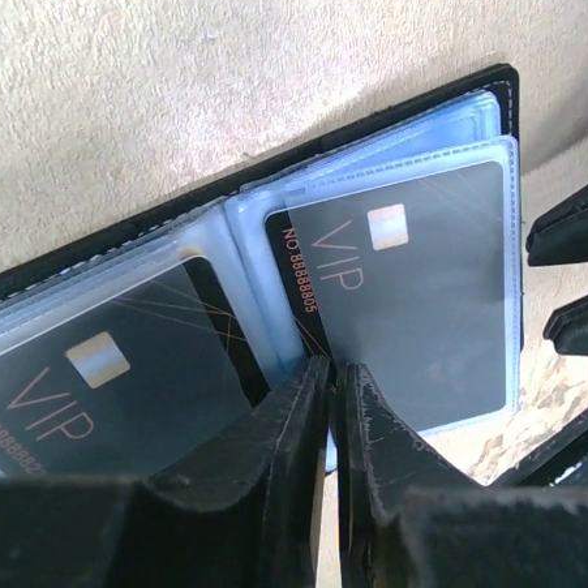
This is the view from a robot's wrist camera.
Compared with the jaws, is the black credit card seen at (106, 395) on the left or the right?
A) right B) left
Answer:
B
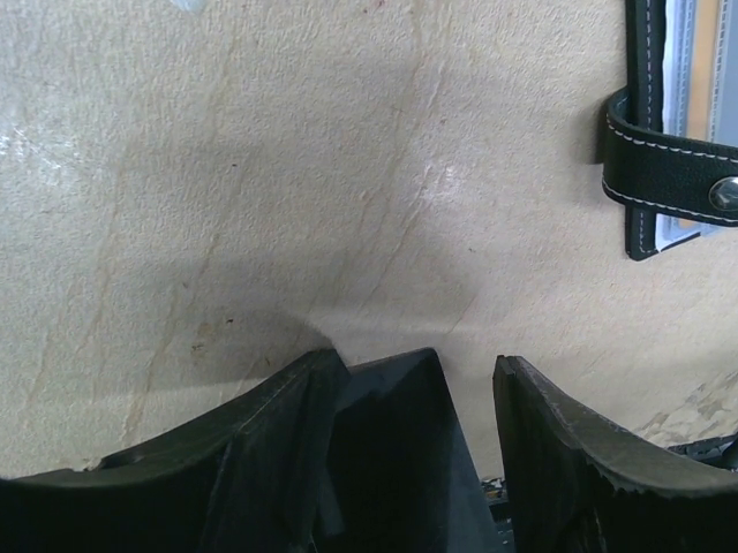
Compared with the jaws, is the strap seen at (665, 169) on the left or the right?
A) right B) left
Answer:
A
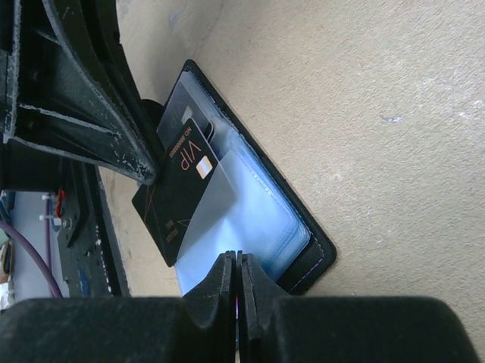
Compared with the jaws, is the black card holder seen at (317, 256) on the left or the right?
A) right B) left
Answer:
A
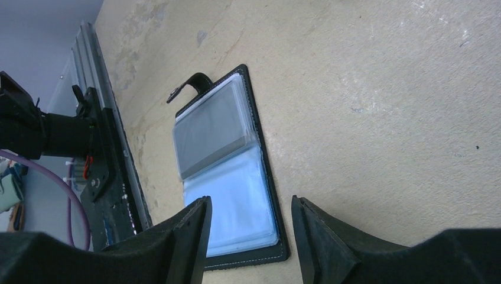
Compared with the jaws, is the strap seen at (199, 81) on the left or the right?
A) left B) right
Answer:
A
